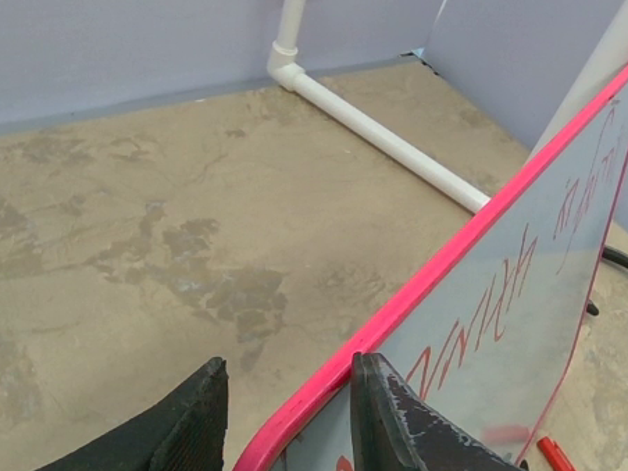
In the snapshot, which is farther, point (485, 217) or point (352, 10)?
point (352, 10)

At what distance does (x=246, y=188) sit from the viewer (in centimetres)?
63.4

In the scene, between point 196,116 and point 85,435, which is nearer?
point 85,435

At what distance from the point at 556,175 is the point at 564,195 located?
2.9 centimetres

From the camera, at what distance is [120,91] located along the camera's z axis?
0.694m

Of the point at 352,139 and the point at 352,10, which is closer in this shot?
the point at 352,139

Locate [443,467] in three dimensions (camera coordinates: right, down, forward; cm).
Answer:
(1.8, 3.2, 8.1)

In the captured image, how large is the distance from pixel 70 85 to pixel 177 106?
0.376ft

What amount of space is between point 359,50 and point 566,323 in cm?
60.5

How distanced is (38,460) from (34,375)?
6.5cm

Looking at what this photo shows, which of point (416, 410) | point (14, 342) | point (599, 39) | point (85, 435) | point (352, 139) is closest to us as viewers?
point (416, 410)

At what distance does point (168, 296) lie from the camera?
0.508 m

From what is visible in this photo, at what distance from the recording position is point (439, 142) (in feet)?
2.658

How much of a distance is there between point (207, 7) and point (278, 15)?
0.109 metres

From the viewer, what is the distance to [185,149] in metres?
0.651

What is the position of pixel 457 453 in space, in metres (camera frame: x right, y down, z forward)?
(0.021, 0.033, 0.087)

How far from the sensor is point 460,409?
26.1cm

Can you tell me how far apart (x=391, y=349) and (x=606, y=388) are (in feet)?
1.643

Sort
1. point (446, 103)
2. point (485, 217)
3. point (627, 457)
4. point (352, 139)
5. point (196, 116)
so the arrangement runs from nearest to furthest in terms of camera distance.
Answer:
1. point (485, 217)
2. point (627, 457)
3. point (196, 116)
4. point (352, 139)
5. point (446, 103)

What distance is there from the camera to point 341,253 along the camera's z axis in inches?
23.68

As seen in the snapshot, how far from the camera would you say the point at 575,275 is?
15.91 inches

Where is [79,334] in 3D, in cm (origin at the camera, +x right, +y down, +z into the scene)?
(-18.0, 7.6, 45.9)

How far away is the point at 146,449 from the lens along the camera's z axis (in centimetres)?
8.6
